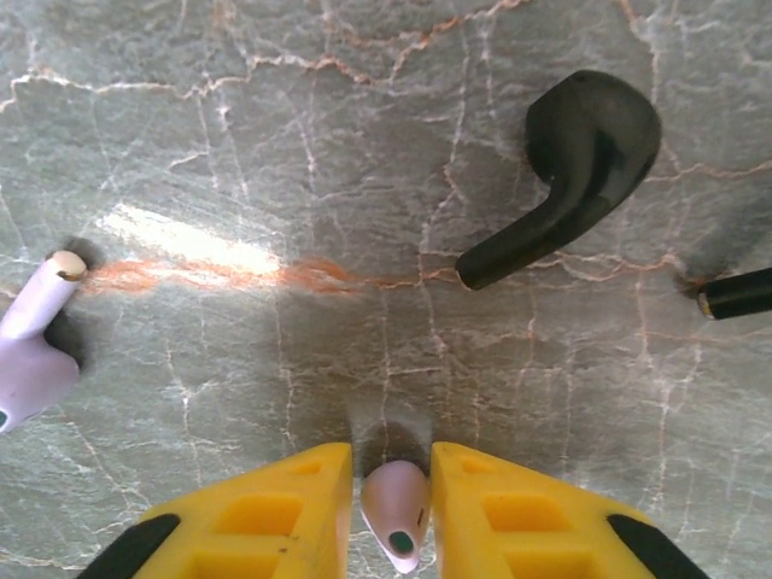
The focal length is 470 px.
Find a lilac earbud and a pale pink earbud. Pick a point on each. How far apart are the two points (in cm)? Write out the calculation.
Lilac earbud: at (30, 350), depth ≈ 8.0 cm
Pale pink earbud: at (396, 513), depth ≈ 8.4 cm
Difference in the image plane ≈ 7.0 cm
Depth difference = 8.4 - 8.0 = 0.4 cm
Straight-line distance = √(difference in the image plane² + depth difference²) = √(7.0² + 0.4²) = 7.0 cm
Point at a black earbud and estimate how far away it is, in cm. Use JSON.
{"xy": [585, 157], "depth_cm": 5.7}
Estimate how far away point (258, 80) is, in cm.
6.4
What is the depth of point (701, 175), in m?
0.07
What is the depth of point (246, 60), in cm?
6.3
